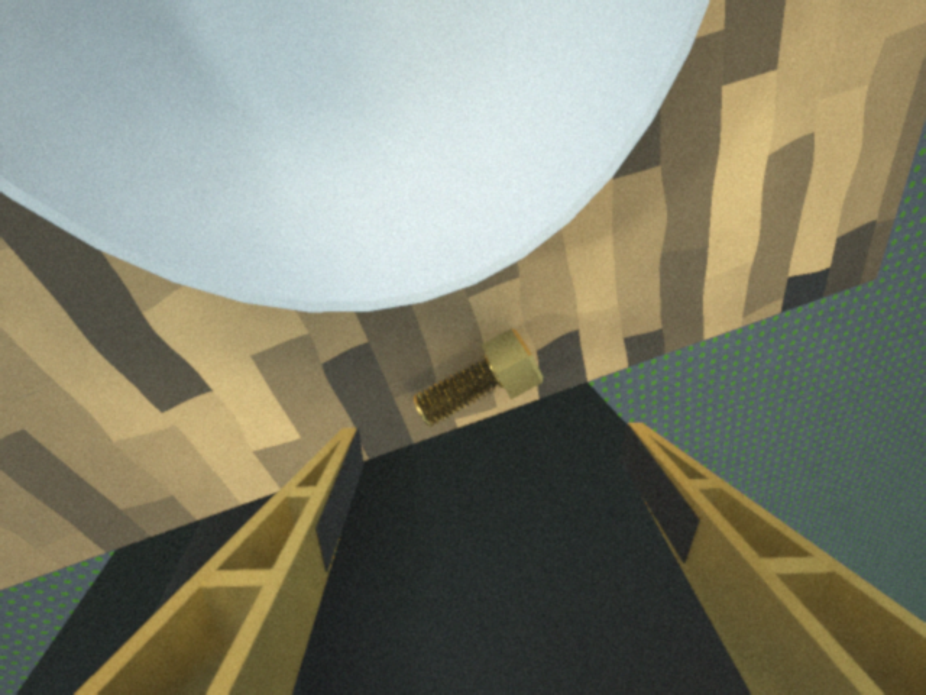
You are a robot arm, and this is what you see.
Q1. alignment move for the point at (x=217, y=23)?
(A) left: 7 centimetres / up: 11 centimetres (B) right: 7 centimetres / down: 11 centimetres (C) right: 7 centimetres / up: 11 centimetres (D) left: 7 centimetres / down: 11 centimetres
A1. A

Q2. I want to know how far the bolt is from the camera.
(A) 8 centimetres (B) 5 centimetres (C) 15 centimetres
A2. C

Q3. Determine the axial distance between the fingertips and the point at (x=217, y=23). Round it.
A3. 4 centimetres.

Q4. sideways offset the point at (x=839, y=84) vs gripper
(A) left: 14 centimetres (B) right: 14 centimetres
A4. B

Q5. how far to strafe and how far to raise or lower to aim at the point at (x=297, y=34)
(A) left: 5 centimetres / up: 11 centimetres (B) left: 5 centimetres / down: 11 centimetres (C) right: 5 centimetres / down: 11 centimetres (D) right: 5 centimetres / up: 11 centimetres
A5. A

Q6. If the hand keeps moving straight where it points, how far until the fingertips are level with the point at (x=297, y=34)?
(A) 4 centimetres (B) 6 centimetres (C) 9 centimetres (D) 14 centimetres
A6. A

Q7. Tell me how much farther the gripper must advance to line up with the point at (x=839, y=84).
(A) 8 centimetres (B) 5 centimetres
A7. A

